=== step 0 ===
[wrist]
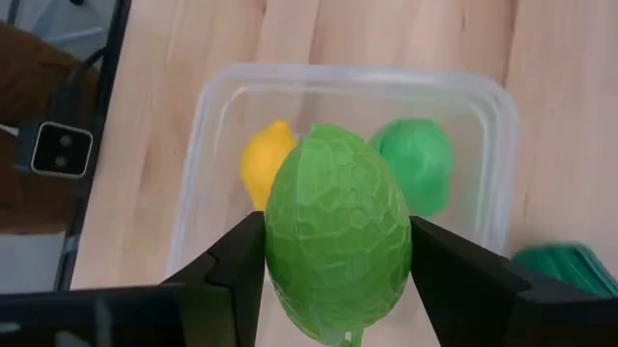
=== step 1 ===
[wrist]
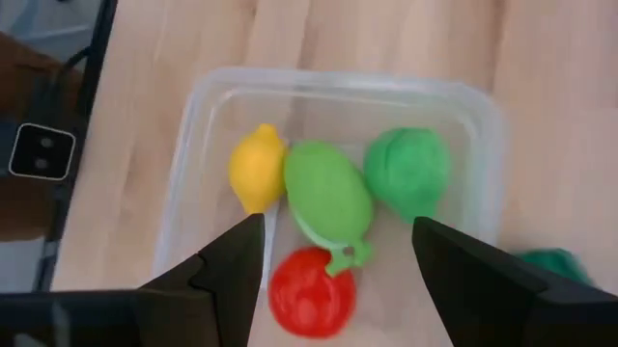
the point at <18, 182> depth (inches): 10.1
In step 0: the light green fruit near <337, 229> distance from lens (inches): 3.3
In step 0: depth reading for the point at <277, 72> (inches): 6.8
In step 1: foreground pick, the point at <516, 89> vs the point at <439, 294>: point at <439, 294>
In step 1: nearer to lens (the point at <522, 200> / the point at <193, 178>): point at <522, 200>
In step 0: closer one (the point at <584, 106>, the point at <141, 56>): point at <584, 106>
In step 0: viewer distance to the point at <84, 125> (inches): 11.3
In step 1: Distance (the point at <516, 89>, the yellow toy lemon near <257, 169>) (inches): 7.0
